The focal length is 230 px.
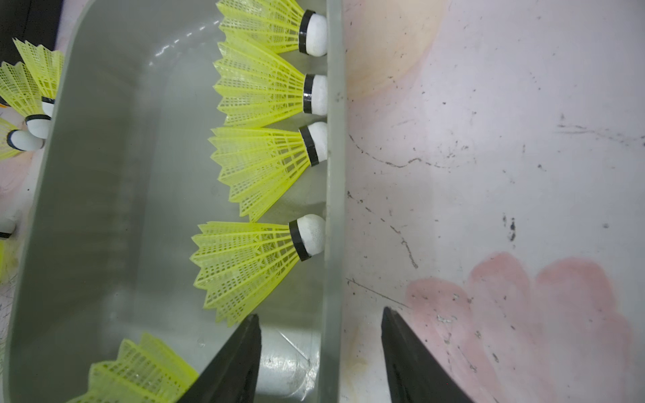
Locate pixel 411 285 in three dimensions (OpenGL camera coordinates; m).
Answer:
(0.059, -0.053, -0.145)

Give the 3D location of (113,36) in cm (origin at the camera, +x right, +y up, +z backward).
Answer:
(-20.2, 14.6, -22.0)

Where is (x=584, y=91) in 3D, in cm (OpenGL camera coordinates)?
(15.5, 5.7, -13.1)

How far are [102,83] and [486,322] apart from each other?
0.365 m

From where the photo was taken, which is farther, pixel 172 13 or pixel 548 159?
pixel 172 13

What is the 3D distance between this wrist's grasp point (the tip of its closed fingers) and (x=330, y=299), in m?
0.011

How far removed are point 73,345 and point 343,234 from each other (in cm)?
26.0

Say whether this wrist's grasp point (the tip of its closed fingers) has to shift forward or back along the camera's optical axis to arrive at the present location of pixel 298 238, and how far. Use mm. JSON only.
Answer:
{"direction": "forward", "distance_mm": 48}

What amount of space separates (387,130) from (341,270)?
10.7cm

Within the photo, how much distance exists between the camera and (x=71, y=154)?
20.0 centimetres

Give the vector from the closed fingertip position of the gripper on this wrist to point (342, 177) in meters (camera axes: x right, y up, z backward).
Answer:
(0.010, 0.059, -0.010)

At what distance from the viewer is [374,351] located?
0.146 m

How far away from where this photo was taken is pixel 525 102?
140 millimetres

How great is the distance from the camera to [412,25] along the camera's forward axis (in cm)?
17.0

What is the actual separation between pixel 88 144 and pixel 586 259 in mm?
379

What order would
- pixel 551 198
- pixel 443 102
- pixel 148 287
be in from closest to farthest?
1. pixel 551 198
2. pixel 443 102
3. pixel 148 287

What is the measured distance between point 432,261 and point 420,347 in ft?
0.266

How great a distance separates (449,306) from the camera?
13.7cm

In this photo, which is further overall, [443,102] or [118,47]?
[118,47]

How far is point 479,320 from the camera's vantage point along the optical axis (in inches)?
5.17

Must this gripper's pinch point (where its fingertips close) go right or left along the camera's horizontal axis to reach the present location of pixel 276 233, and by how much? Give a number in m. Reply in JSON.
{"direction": "left", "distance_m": 0.028}

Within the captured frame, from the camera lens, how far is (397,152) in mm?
160

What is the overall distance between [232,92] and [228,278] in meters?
0.109

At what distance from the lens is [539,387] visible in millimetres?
119

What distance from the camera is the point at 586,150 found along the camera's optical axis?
12.7cm

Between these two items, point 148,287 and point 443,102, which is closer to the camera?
point 443,102

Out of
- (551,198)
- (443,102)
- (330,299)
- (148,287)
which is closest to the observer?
(330,299)
